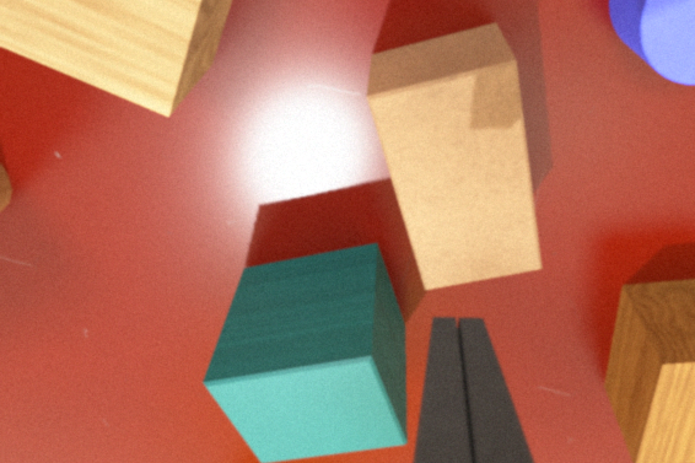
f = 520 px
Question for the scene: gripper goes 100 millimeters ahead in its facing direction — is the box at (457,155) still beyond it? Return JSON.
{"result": false}
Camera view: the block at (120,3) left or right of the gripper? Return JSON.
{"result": "left"}
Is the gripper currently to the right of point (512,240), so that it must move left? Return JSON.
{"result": false}
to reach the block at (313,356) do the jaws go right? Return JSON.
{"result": false}
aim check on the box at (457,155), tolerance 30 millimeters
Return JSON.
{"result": true}
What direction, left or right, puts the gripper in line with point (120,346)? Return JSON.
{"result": "left"}
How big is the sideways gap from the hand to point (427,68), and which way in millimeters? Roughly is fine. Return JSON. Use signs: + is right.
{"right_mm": -5}
